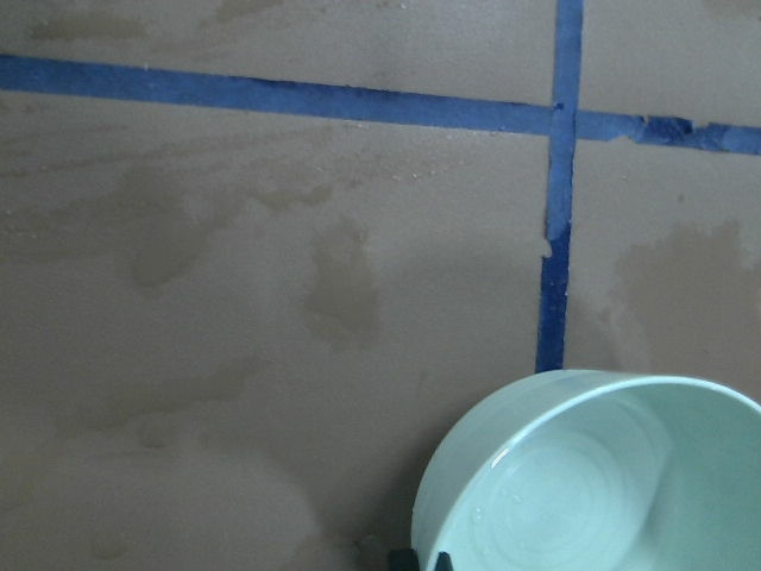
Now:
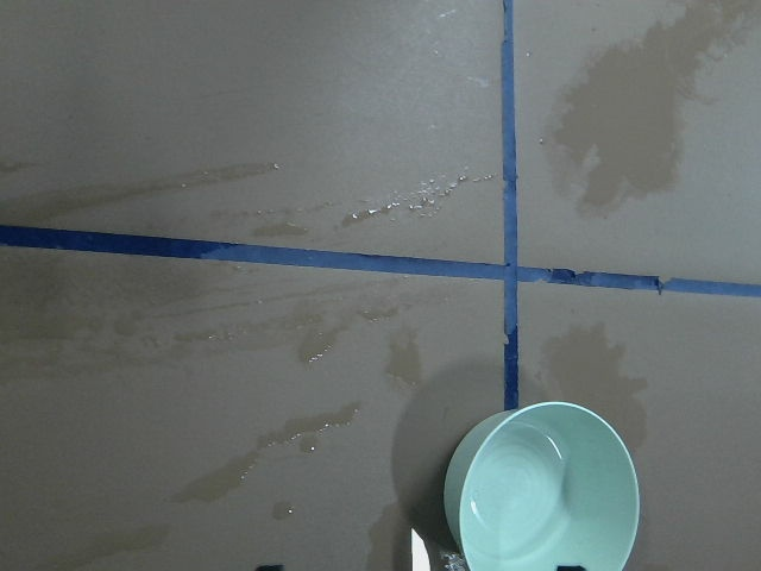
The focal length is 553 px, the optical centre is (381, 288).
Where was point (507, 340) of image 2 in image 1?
[548, 251]
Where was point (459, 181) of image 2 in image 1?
out of view
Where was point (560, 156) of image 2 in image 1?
out of view
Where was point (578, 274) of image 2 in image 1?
[698, 127]
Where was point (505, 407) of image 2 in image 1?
[537, 370]
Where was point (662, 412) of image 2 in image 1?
out of view
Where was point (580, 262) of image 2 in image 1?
[704, 105]
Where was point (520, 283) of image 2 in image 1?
[580, 143]
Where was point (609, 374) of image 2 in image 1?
[741, 315]
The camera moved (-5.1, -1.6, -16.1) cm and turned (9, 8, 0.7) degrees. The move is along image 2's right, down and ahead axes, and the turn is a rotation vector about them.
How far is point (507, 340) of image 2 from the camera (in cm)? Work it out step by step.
Same point in image 1: (548, 251)
Lens distortion: small
With the camera's turn undone = (548, 251) rotated by (-9, -8, -0.7) degrees = (467, 336)
Disparity in x = 467 − 507 = -40 px
Pixels from centre = 467 − 381 = 86 px
Depth = (focal length × move right − pixels from centre × move ahead) / disparity = (553 × (-5.1) − 86 × (-16.1)) / (-40) = (-2820.3 − (-1384.6)) / (-40) = -1435.7 / (-40) = 35.9 cm
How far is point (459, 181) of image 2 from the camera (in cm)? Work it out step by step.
Same point in image 1: out of view, so can't triangulate
Depth by eye ≈ 35.8 cm
